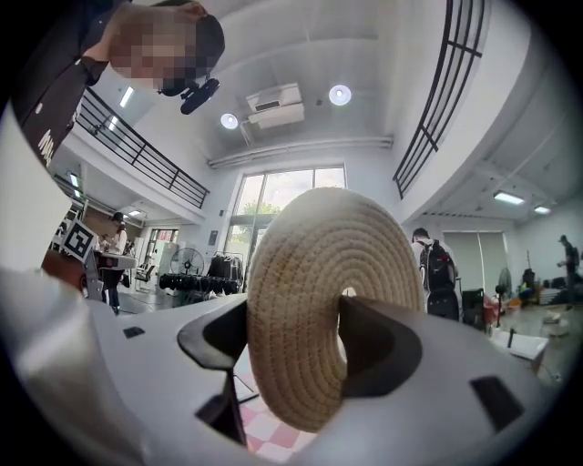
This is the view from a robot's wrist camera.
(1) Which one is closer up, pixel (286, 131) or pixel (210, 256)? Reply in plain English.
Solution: It looks like pixel (210, 256) is nearer.
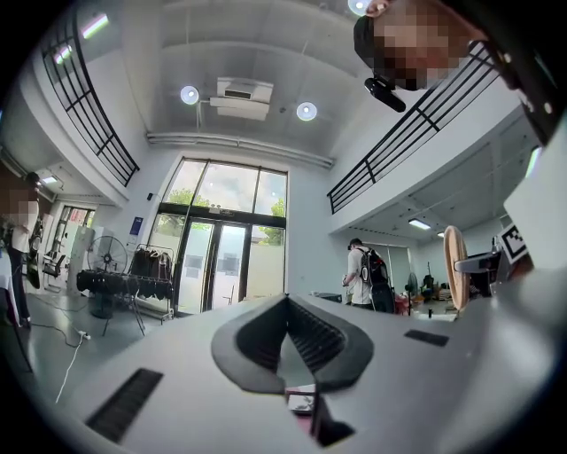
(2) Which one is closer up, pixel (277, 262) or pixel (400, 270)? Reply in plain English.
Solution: It looks like pixel (277, 262) is nearer.
